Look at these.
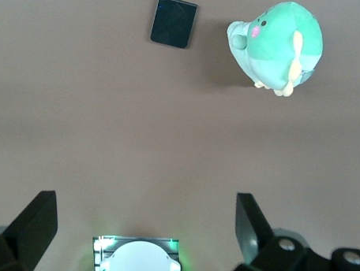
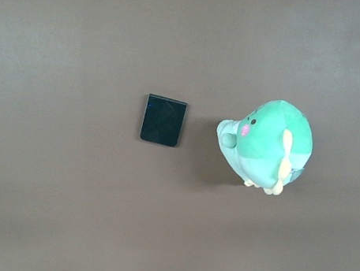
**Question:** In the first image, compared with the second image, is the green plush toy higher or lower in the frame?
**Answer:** higher

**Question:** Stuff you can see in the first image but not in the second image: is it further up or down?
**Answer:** down

